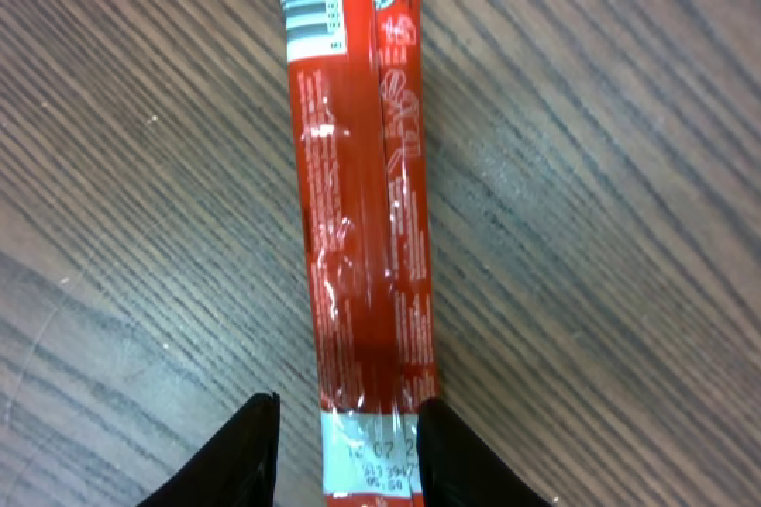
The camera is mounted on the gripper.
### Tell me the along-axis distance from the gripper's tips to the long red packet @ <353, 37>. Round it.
3 cm or so.

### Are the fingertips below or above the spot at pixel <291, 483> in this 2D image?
In the 2D image, the fingertips are above the spot at pixel <291, 483>.

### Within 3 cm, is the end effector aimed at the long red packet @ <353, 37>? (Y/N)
N

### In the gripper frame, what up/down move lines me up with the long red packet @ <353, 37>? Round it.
The gripper should go 7 cm up.

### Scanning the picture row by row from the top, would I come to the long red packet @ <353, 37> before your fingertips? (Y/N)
Y.

